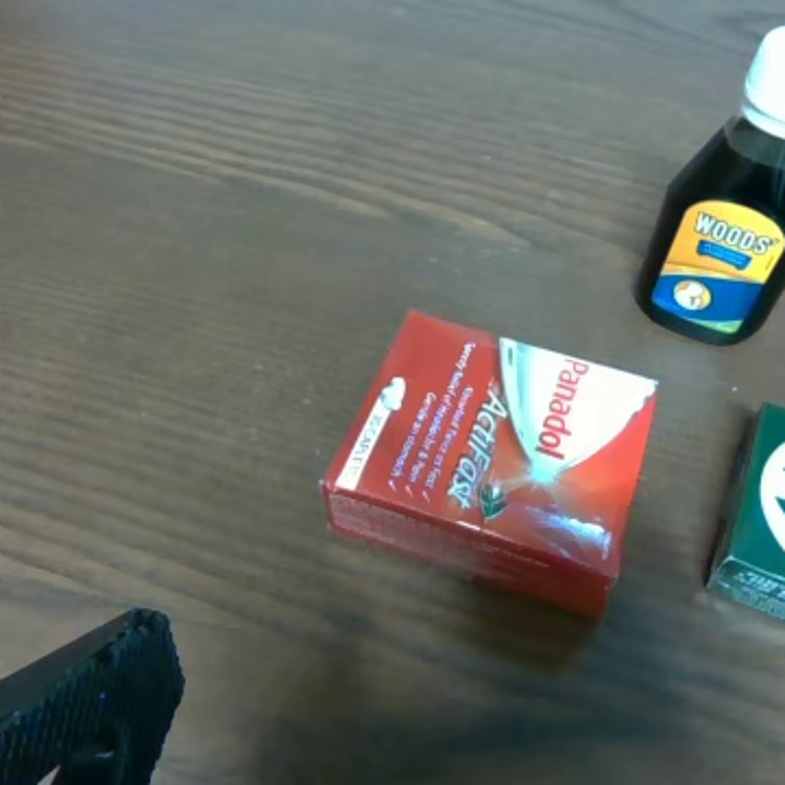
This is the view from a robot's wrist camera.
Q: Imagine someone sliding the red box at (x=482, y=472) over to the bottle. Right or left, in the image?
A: Right
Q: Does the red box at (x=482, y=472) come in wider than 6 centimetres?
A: Yes
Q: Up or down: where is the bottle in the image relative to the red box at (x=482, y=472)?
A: Up
